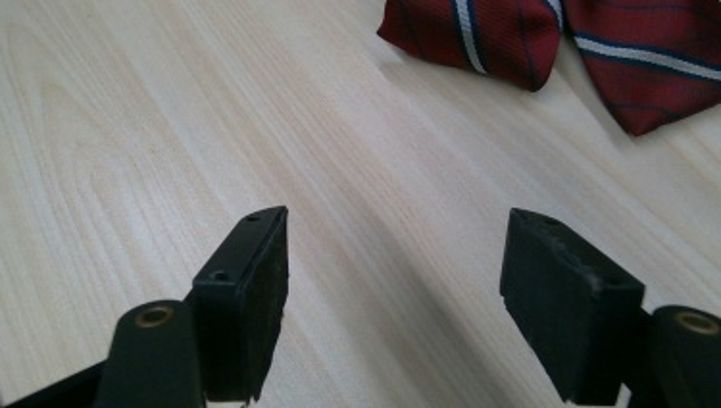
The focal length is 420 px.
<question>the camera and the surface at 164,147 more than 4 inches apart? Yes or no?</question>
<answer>yes</answer>
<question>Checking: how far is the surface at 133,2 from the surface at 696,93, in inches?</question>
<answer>9.1</answer>
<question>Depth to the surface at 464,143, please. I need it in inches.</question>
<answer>6.2</answer>
